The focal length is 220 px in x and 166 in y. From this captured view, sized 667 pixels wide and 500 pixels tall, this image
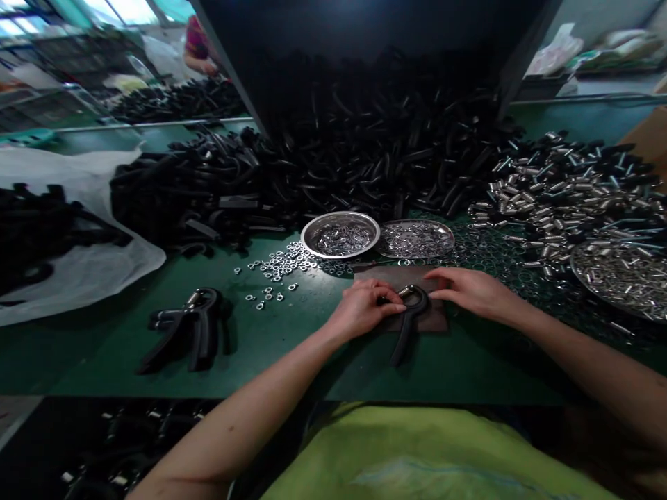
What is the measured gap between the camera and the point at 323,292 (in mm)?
416

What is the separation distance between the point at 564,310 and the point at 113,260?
0.92m

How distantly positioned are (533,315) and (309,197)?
0.51 meters

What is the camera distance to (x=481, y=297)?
0.773 ft

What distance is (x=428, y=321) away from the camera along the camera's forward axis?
12.82 inches

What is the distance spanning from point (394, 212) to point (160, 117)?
1.52 metres

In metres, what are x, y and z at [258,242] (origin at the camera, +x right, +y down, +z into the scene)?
(-0.173, -0.026, 0.546)

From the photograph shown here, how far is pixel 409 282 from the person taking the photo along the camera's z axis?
14.50 inches

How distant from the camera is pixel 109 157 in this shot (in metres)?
0.56

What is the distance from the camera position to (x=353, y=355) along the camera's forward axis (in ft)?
1.06

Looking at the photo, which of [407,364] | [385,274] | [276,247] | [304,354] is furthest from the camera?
[276,247]

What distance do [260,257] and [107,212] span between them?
35.5cm

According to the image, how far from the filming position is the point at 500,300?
22.2cm

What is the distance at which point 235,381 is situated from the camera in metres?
0.35

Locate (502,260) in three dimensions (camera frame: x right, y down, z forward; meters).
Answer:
(0.327, 0.028, 0.376)

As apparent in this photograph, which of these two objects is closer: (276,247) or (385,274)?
(385,274)

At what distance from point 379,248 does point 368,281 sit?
14.1 cm

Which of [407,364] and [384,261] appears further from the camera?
[384,261]

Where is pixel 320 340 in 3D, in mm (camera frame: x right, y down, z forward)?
(-13, 141, 261)

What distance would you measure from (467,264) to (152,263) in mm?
671

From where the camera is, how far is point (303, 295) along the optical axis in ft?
1.38

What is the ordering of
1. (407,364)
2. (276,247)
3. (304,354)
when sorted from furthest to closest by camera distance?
(276,247) > (407,364) > (304,354)
